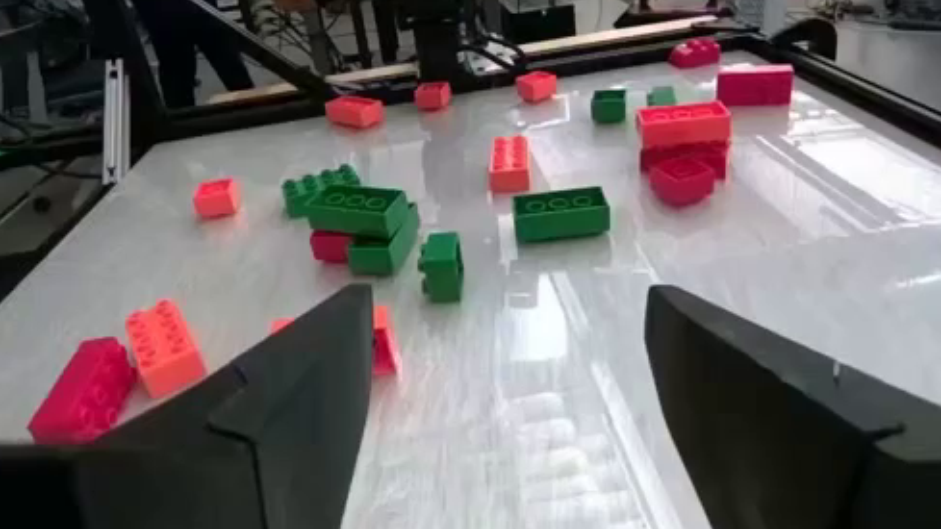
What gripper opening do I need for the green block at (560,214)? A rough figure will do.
0.03 m
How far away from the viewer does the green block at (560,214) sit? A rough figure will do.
0.43 m
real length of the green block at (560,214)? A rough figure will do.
0.06 m
